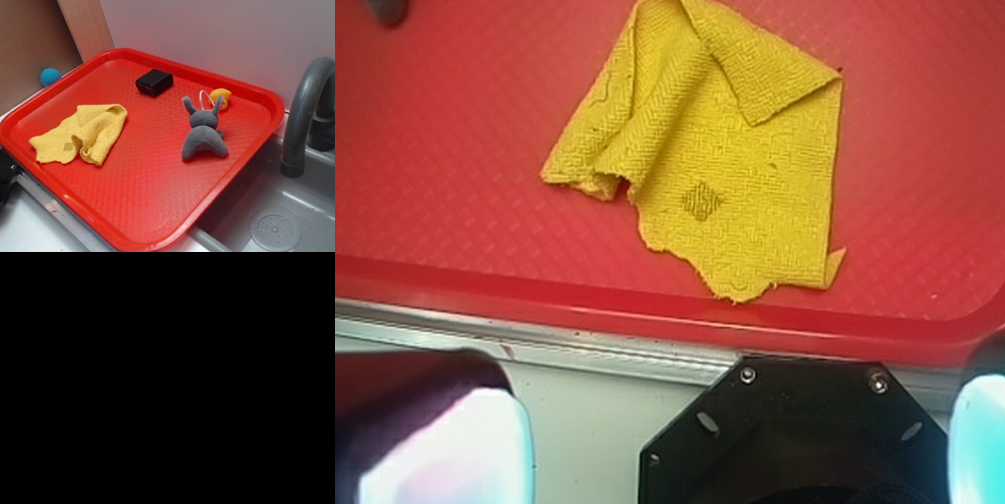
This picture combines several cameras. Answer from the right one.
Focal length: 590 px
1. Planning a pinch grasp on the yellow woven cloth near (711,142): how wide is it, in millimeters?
Best guess: 135 mm.
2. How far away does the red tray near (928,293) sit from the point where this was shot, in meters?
0.293 m or so.
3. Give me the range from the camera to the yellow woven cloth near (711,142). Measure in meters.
I'd say 0.295 m.
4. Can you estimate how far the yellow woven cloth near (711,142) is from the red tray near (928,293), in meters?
That's roughly 0.133 m.
